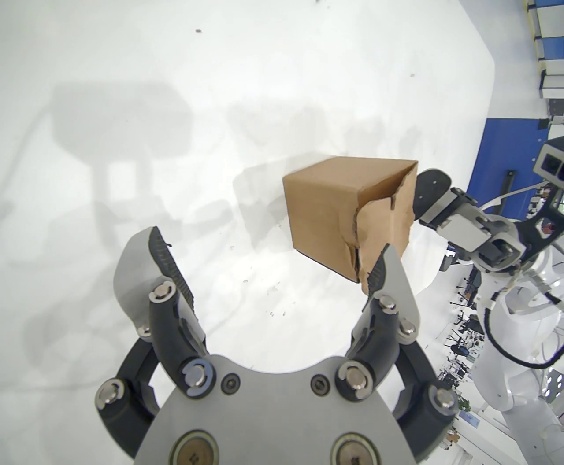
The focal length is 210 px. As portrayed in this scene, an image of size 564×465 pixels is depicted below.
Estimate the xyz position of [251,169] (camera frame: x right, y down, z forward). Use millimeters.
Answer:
(-19, -56, 174)

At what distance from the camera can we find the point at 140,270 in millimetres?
80

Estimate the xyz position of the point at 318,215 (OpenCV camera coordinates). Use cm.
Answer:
(3.7, -1.8, 17.6)

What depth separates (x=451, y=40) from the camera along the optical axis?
291 mm

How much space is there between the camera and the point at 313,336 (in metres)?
0.319

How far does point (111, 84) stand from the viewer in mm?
108

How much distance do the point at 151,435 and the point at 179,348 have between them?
0.85 inches

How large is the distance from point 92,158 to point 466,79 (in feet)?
1.908

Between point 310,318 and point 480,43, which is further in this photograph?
point 480,43

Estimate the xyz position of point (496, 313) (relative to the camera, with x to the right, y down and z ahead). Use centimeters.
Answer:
(24.5, 8.4, 21.3)

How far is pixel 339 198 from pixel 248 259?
10.0 cm

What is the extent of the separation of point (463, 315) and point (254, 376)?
26.305 feet

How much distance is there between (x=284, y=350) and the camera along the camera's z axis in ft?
0.937

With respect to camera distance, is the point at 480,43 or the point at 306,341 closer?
the point at 306,341

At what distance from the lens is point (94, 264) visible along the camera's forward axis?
130mm

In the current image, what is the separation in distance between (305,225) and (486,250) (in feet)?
0.538

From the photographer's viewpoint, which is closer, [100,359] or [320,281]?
[100,359]

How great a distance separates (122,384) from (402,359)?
0.325 ft

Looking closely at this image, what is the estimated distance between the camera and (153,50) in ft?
0.373

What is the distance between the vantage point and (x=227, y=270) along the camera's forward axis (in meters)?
0.191

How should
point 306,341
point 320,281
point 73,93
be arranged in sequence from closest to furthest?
point 73,93 < point 320,281 < point 306,341

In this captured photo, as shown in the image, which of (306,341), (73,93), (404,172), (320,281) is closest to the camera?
(73,93)

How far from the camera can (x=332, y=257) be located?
0.606ft
